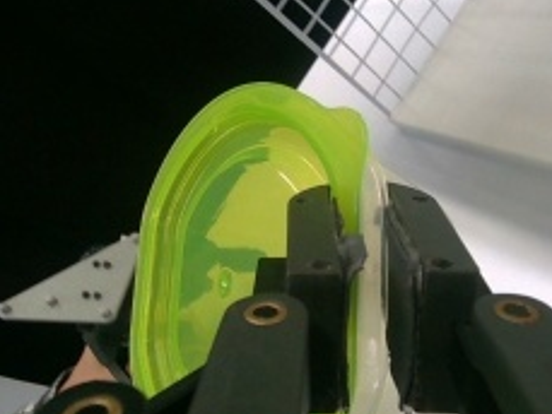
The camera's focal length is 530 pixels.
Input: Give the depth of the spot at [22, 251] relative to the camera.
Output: approx. 1191mm
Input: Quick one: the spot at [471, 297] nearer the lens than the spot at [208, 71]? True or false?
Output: true
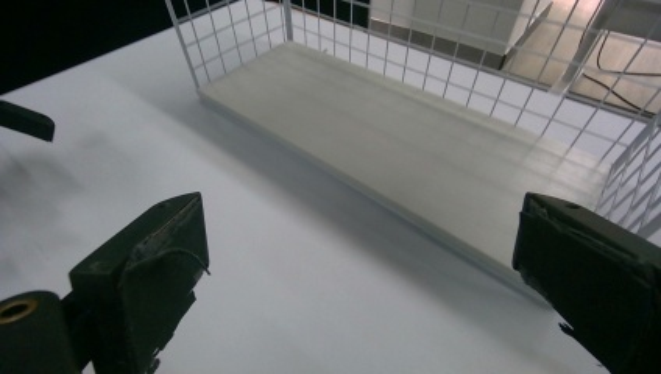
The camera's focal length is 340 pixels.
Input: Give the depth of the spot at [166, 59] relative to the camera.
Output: approx. 454mm
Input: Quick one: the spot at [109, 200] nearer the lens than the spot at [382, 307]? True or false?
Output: false
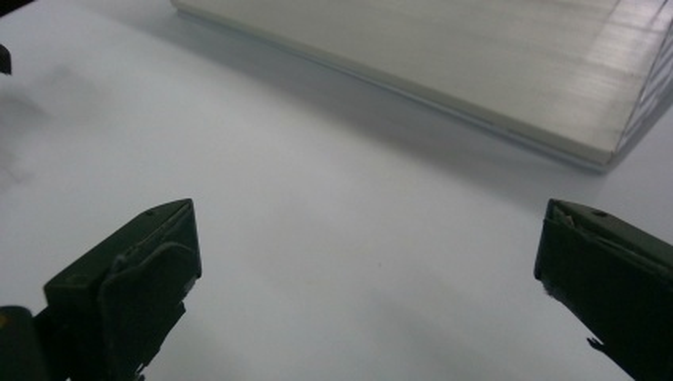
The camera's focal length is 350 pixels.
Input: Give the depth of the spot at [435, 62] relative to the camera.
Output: approx. 231mm
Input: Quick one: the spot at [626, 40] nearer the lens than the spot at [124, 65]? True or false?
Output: true
